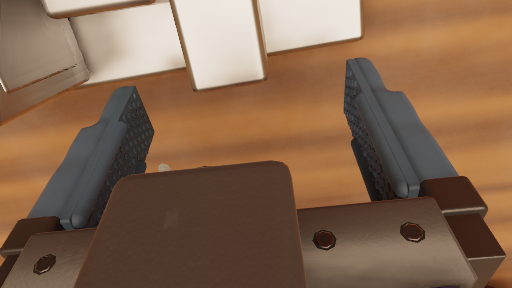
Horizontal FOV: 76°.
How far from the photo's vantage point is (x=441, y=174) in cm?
8.9

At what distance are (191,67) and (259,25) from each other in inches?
1.05

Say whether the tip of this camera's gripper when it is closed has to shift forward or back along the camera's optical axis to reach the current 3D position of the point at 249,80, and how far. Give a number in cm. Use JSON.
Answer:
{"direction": "back", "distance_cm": 4.3}

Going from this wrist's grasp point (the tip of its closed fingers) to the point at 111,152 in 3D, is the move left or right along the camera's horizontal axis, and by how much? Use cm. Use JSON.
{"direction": "left", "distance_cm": 4.6}

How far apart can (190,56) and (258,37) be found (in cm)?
2.4

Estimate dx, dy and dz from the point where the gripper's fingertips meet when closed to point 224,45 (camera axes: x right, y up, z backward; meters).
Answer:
(-0.004, 0.011, 0.048)

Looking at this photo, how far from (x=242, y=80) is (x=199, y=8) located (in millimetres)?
27

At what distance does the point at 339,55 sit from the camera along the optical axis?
204 mm

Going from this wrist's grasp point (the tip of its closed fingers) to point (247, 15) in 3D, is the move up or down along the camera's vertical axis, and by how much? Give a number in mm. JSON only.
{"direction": "up", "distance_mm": 19}

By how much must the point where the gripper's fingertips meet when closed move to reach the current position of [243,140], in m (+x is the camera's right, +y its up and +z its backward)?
(-0.003, -0.019, -0.073)

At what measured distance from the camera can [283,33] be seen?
7.02 inches

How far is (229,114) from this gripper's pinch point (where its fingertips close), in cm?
6.6

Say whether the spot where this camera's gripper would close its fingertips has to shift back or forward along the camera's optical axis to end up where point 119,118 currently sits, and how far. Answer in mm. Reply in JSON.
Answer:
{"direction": "back", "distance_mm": 25}

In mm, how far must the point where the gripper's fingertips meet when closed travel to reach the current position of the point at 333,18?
68

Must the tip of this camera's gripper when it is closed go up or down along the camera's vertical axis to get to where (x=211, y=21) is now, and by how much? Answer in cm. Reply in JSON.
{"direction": "up", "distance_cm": 1.7}

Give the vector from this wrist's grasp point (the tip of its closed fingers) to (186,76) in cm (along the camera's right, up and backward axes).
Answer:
(-3.8, 2.1, -5.5)

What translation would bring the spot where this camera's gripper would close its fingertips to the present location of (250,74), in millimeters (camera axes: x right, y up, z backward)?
(4, 2, 44)

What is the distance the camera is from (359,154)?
0.131 metres

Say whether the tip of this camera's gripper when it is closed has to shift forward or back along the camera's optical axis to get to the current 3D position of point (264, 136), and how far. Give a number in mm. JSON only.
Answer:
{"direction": "forward", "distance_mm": 72}

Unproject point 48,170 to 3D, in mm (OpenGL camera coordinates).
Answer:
(-153, -20, -242)
